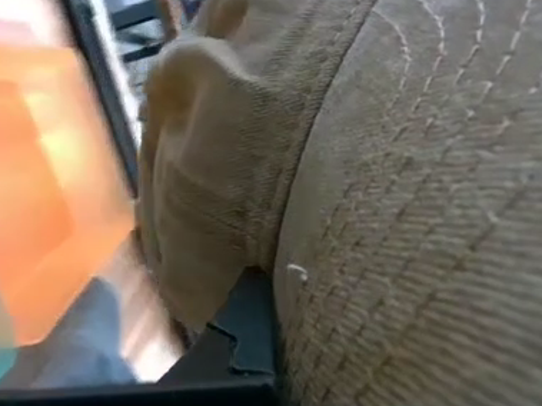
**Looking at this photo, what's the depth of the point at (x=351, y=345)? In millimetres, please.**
65

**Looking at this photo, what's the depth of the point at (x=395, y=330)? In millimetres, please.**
60

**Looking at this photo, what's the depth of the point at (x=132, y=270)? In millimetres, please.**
630

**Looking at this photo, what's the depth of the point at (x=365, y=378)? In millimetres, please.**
61

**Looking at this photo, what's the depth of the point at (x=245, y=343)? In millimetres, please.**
69

